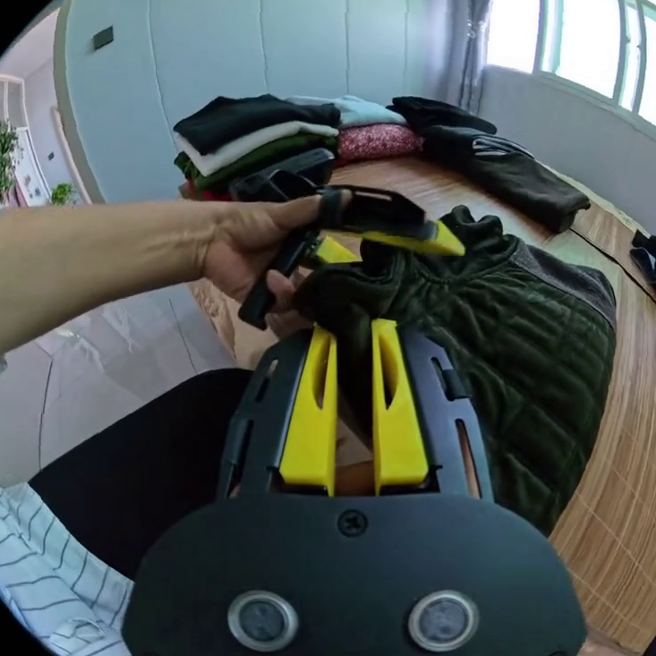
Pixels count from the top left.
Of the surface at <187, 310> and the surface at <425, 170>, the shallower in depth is the surface at <425, 170>.
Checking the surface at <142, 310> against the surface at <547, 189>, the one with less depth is the surface at <547, 189>.
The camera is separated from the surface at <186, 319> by 139.0 cm.
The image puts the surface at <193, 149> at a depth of 53.4 cm.
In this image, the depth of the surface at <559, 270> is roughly 28.4 cm.
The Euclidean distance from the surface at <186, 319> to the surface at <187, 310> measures 7.2 cm.
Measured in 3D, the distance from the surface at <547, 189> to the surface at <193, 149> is 104.9 cm.
